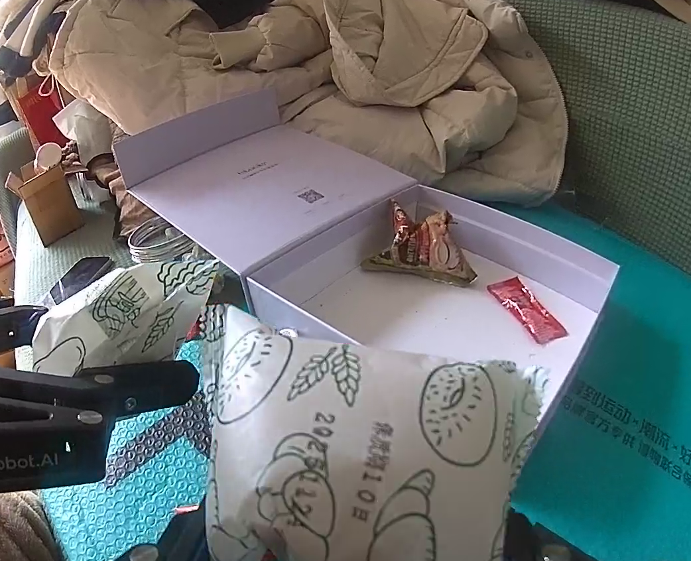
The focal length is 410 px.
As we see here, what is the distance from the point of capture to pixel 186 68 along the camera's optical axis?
0.479 meters

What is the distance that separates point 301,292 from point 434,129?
0.278 metres

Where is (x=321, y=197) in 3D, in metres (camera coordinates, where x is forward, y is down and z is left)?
(0.383, -0.080, 0.022)

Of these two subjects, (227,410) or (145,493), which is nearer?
(227,410)

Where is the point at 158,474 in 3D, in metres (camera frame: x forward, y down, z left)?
(0.230, 0.124, 0.127)

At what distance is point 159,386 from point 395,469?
0.330ft

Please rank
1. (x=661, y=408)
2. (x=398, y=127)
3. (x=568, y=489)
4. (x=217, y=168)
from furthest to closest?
(x=398, y=127) → (x=217, y=168) → (x=661, y=408) → (x=568, y=489)

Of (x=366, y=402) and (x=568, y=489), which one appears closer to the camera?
(x=366, y=402)

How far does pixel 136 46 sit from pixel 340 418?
597mm

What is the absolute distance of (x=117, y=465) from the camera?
0.232 meters

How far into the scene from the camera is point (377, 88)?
465 millimetres

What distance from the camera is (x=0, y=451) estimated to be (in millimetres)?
68

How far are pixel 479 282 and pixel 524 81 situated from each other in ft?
1.121

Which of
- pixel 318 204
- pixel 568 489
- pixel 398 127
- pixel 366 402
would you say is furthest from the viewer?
pixel 398 127

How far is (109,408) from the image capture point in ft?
0.354

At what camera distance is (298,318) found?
27.2 centimetres

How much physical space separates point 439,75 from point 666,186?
330mm

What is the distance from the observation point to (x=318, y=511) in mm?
70

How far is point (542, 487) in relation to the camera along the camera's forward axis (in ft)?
0.678

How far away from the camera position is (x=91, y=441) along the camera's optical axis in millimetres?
86

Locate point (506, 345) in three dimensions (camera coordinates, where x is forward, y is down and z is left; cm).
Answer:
(30.5, 4.8, -12.9)

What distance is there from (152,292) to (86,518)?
19.5cm

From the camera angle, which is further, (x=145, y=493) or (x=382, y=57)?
(x=382, y=57)
